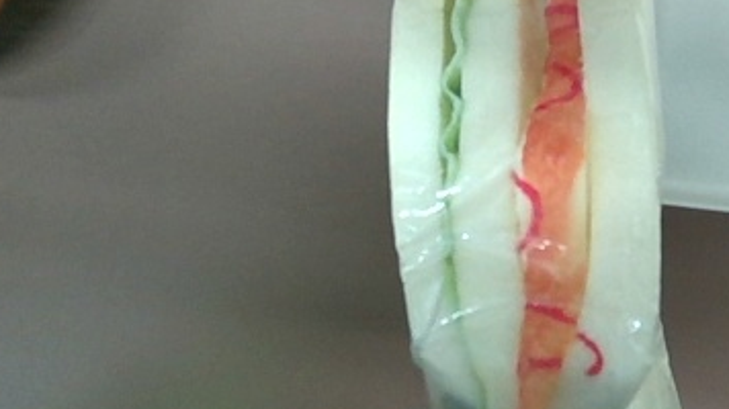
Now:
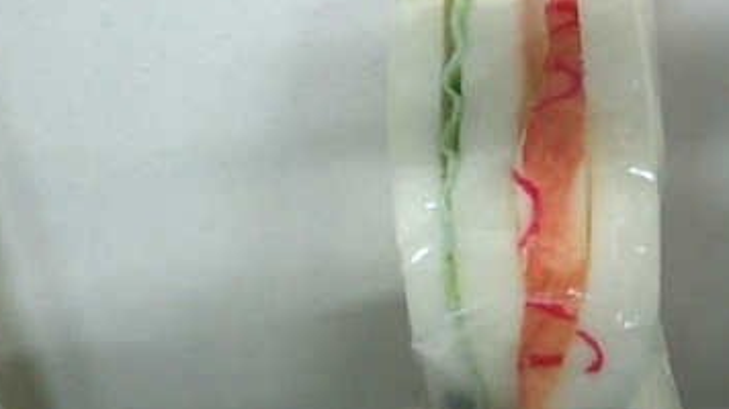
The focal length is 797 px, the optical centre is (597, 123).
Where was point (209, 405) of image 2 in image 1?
[717, 15]
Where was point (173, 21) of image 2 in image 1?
out of view
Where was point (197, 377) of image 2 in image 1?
out of view
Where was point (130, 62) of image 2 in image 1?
out of view
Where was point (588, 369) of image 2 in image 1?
moved
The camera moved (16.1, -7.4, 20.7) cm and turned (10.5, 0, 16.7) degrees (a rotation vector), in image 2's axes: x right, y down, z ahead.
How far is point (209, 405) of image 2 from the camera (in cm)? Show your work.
Match in image 1: (717, 15)
Lens distortion: small
Without the rotation = (717, 15) rotated by (-10.5, 0, -16.7) degrees = (701, 130)
Disparity in x = 701 - 209 = 492 px
Pixels from centre = 701 - 597 = 104 px
Depth = (focal length * move right - pixels from centre * move ahead) / disparity = (797 * 16.1 - 104 * 20.7) / 492 = (12831.7 - 2152.8) / 492 = 10678.9 / 492 = 21.7 cm
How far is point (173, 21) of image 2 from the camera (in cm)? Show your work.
Match in image 1: out of view, so can't triangulate
Estimated depth: about 19.5 cm
